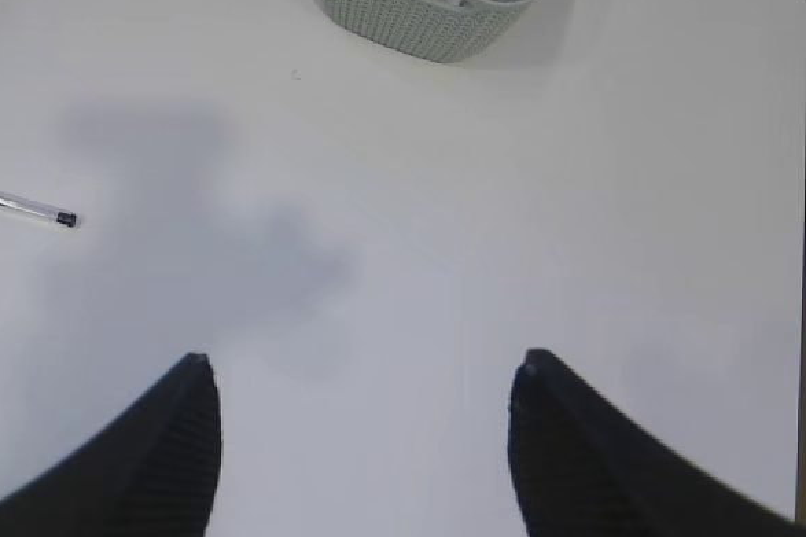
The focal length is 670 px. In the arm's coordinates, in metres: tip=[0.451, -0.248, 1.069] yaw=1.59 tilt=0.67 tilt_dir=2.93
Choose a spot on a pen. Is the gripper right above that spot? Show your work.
Pen: at (2, 201)
Spot straight below the gripper: (269, 383)
Error right in the image ≈ -0.154 m
Error up in the image ≈ 0.106 m
Image right, in the arm's axes = (cos(yaw), sin(yaw)) = (cos(1.59), sin(1.59)) = (-0.019, 1.000)
Image up, in the arm's axes = (-sin(yaw), cos(yaw)) = (-1.000, -0.019)
Move = error right × image right + error up × image up = -0.154 × (-0.019, 1.000) + 0.106 × (-1.000, -0.019) = (-0.103, -0.156) m
Target = tip + move = (0.451, -0.248) + (-0.103, -0.156) = (0.348, -0.404) m
Length of the move = √((-0.103)² + (-0.156)²) = 0.187 m
Lined up (within 0.02 m)? 0.187 ≥ 0.02, so no
